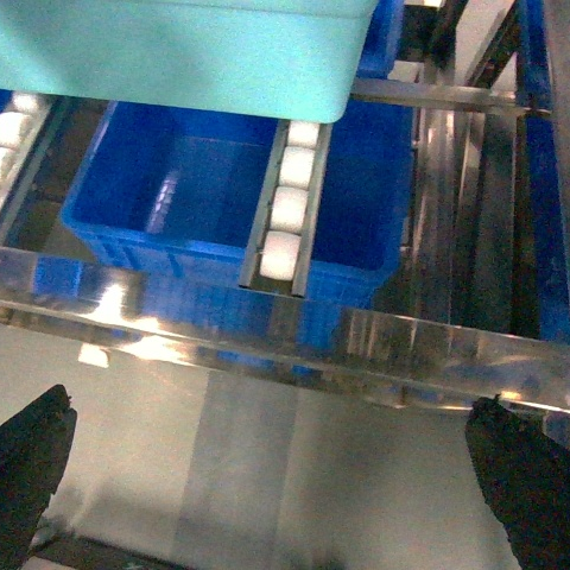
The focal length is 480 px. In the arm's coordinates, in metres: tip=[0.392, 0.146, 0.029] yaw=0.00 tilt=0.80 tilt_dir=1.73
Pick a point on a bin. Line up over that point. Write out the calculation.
Bin: pixel (159, 43)
Where the gripper would land: (305, 420)
Gap right in the picture: about -0.078 m
Gap up in the picture: about 0.225 m
Picture right, in the arm's axes = (cos(yaw), sin(yaw)) = (cos(0.00), sin(0.00)) = (1.000, 0.000)
Picture up, in the arm's axes = (-sin(yaw), cos(yaw)) = (0.000, 1.000)
Move = gap right * picture right + gap up * picture up = -0.078 * (1.000, 0.000) + 0.225 * (0.000, 1.000) = (-0.078, 0.225) m
Goal = tip + move = (0.392, 0.146) + (-0.078, 0.225) = (0.314, 0.371) m
Length of the move = sqrt((-0.078)^2 + 0.225^2) = 0.238 m
Lined up before the move (within 0.02 m)? 0.238 >= 0.02, so no
